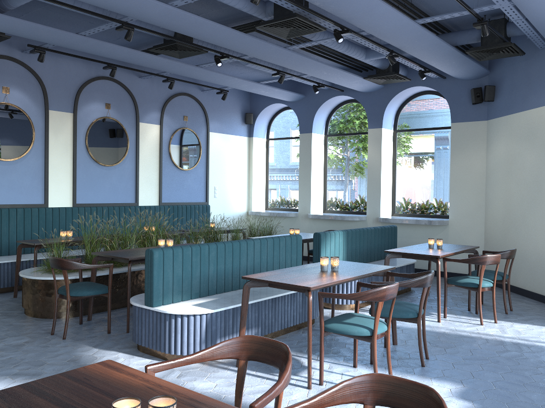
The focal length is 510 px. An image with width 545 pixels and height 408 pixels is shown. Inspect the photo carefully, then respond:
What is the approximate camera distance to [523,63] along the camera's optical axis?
751 cm

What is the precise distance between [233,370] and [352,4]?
375 centimetres

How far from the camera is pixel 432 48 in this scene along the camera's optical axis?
269 inches

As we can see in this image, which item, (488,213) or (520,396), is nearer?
(520,396)

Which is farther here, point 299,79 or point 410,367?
point 299,79

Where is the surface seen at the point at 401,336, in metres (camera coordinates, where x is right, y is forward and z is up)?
(1.32, 5.26, -1.35)

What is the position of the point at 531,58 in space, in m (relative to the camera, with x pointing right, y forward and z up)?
(3.69, 7.33, 2.07)

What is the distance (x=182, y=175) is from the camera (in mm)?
10179

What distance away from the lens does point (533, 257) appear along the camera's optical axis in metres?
7.25

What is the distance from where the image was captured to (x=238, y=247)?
520 cm

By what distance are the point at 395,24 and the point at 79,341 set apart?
4.80 m

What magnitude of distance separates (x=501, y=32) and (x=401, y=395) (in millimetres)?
6303

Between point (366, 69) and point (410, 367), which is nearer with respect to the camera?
point (410, 367)

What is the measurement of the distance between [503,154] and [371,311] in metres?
4.87

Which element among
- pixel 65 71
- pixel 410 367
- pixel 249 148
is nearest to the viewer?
pixel 410 367

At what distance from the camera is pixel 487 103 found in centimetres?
849

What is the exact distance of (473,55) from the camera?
23.3 feet

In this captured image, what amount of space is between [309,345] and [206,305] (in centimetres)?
111

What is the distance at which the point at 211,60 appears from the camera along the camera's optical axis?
9640mm

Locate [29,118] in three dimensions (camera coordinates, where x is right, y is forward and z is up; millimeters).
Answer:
(-3683, 7725, 1298)

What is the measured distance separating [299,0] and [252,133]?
588cm

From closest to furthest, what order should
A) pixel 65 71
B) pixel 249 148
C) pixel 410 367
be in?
pixel 410 367 → pixel 65 71 → pixel 249 148

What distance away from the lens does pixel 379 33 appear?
244 inches
